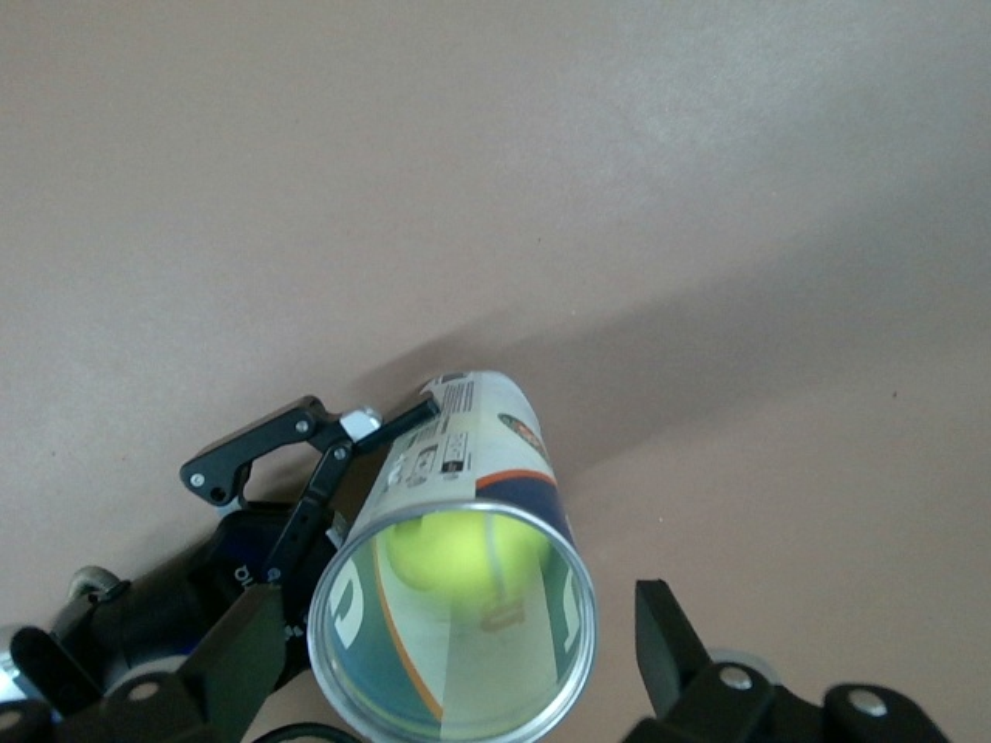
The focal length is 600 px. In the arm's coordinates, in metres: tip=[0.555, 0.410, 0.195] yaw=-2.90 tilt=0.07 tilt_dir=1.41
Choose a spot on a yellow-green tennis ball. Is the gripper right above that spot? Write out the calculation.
Yellow-green tennis ball: at (462, 556)
Spot straight below the gripper: (486, 417)
Offset right in the image ≈ -0.006 m
Offset up in the image ≈ -0.023 m
Image right, in the arm's axes = (cos(yaw), sin(yaw)) = (cos(-2.90), sin(-2.90)) = (-0.971, -0.239)
Image up, in the arm's axes = (-sin(yaw), cos(yaw)) = (0.239, -0.971)
Move = offset right × image right + offset up × image up = -0.006 × (-0.971, -0.239) + (-0.023) × (0.239, -0.971) = (0.000, 0.024) m
New position = tip + move = (0.555, 0.410) + (0.000, 0.024) = (0.555, 0.434) m
Length of the move = √(0.000² + 0.024²) = 0.024 m
Lined up (within 0.02 m)? 0.024 ≥ 0.02, so no
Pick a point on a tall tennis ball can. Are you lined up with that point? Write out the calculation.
Tall tennis ball can: at (452, 610)
Spot straight below the gripper: (486, 417)
Offset right in the image ≈ -0.008 m
Offset up in the image ≈ -0.038 m
Image right, in the arm's axes = (cos(yaw), sin(yaw)) = (cos(-2.90), sin(-2.90)) = (-0.971, -0.239)
Image up, in the arm's axes = (-sin(yaw), cos(yaw)) = (0.239, -0.971)
Move = offset right × image right + offset up × image up = -0.008 × (-0.971, -0.239) + (-0.038) × (0.239, -0.971) = (-0.001, 0.039) m
New position = tip + move = (0.555, 0.410) + (-0.001, 0.039) = (0.554, 0.449) m
Length of the move = √((-0.001)² + 0.039²) = 0.039 m
Lined up (within 0.02 m)? 0.039 ≥ 0.02, so no
